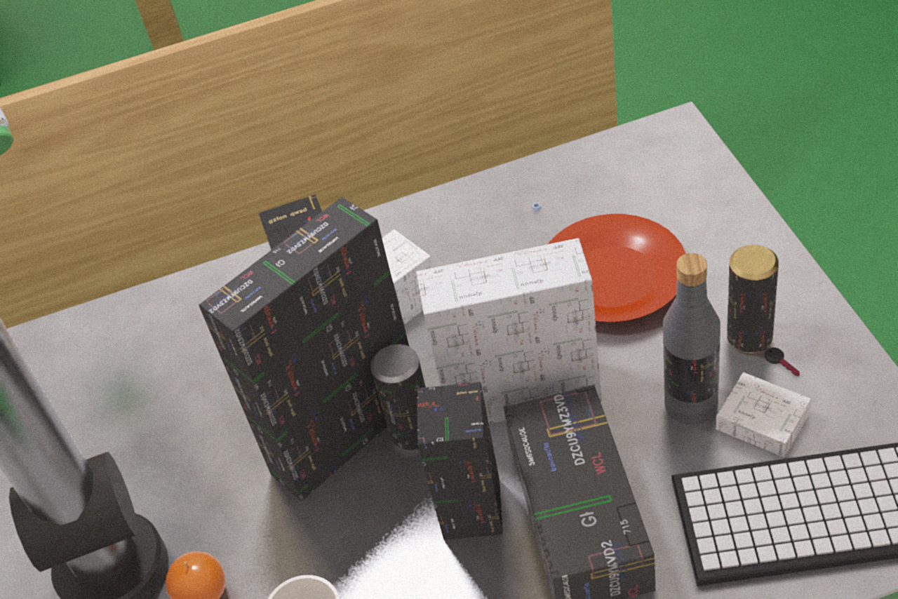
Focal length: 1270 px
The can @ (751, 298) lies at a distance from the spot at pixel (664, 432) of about 0.6 ft.
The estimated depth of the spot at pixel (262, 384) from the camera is 4.2 ft.
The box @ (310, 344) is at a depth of 4.3 ft.
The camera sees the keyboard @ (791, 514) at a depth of 4.3 ft.
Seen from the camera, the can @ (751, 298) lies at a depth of 4.6 ft.
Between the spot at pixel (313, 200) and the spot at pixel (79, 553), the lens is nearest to the spot at pixel (79, 553).
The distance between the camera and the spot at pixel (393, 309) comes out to 4.5 ft.
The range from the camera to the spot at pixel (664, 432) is 4.7 ft.
